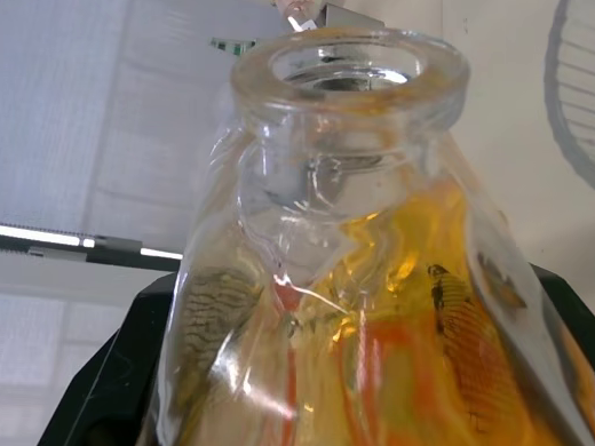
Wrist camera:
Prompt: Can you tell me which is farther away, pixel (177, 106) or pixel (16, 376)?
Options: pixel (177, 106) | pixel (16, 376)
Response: pixel (177, 106)

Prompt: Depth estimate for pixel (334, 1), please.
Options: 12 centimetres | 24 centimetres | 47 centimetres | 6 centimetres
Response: 47 centimetres

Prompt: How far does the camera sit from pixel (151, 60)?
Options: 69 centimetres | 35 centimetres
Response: 69 centimetres

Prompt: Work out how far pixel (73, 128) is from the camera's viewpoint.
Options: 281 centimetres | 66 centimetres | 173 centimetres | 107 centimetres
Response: 66 centimetres

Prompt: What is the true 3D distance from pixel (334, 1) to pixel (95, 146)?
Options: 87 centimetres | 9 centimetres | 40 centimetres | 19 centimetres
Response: 40 centimetres

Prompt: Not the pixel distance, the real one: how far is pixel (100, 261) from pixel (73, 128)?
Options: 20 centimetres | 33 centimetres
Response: 20 centimetres

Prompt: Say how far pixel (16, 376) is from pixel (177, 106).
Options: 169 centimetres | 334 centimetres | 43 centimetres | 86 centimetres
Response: 43 centimetres

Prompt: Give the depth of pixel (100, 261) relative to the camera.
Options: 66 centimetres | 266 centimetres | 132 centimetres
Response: 66 centimetres

